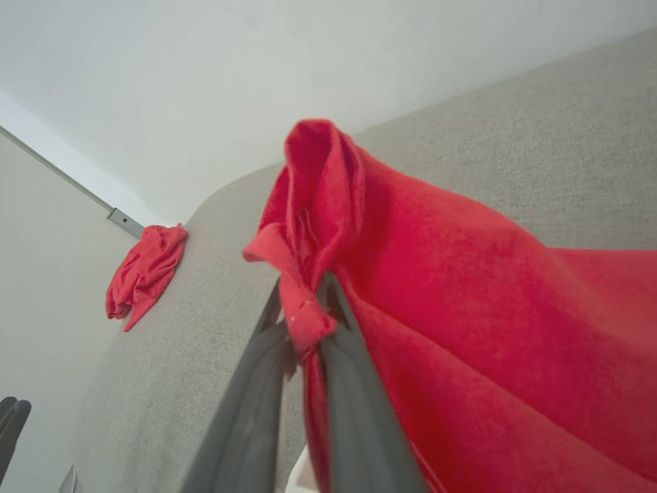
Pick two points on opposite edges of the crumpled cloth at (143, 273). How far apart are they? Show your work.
True span ≈ 18.6 cm
Endpoints: (114, 318), (177, 224)
Span in the image = √((177 − 114)² + (318 − 224)²) = 113 px
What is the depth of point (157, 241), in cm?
52.5
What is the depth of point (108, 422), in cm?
38.5
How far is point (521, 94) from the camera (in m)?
0.273
